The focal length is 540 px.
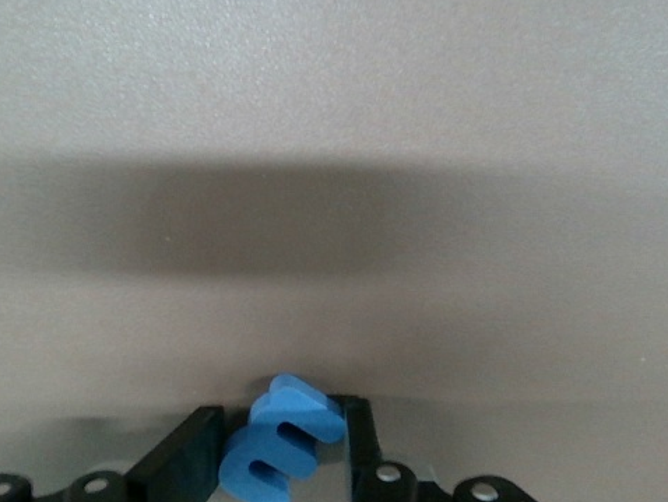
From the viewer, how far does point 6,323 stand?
135 mm

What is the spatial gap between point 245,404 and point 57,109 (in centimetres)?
9.1

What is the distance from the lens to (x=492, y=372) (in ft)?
0.529

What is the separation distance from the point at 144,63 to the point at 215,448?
0.103m

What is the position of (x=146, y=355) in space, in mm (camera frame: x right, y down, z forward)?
(-50, 28, 144)

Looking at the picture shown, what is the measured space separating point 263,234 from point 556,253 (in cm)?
8.2

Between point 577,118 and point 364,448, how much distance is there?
102 mm

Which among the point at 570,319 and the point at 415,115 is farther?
the point at 570,319

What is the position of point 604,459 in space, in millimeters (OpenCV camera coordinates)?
(85, 65, 175)

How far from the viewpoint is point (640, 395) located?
0.171 metres

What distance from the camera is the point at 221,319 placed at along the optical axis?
0.144 metres

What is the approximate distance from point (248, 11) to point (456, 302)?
0.308 feet

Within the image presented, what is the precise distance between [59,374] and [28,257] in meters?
0.032

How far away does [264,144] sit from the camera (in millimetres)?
134

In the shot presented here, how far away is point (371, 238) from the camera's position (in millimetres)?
145

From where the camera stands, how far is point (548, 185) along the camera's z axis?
0.149 metres

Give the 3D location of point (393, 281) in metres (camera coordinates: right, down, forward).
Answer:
(0.016, 0.008, 0.149)

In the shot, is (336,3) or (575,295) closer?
(336,3)

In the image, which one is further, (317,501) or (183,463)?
(317,501)

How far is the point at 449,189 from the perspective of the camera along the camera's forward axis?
0.145 m

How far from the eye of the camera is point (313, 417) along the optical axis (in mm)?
148
